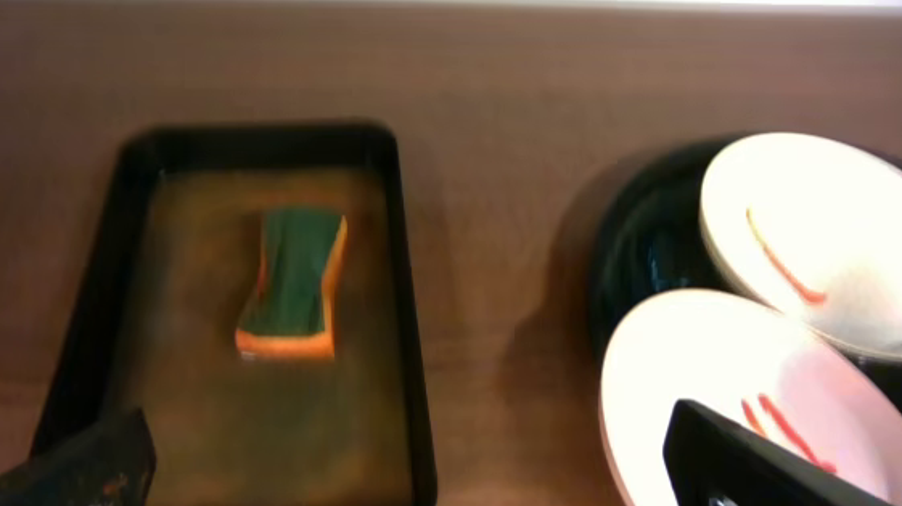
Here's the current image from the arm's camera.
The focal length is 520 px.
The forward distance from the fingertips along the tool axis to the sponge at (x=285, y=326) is 17 centimeters.
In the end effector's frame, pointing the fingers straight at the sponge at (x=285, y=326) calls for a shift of 7 centimeters to the left and 10 centimeters down.
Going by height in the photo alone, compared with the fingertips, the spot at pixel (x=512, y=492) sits lower.
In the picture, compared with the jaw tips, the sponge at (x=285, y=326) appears higher.
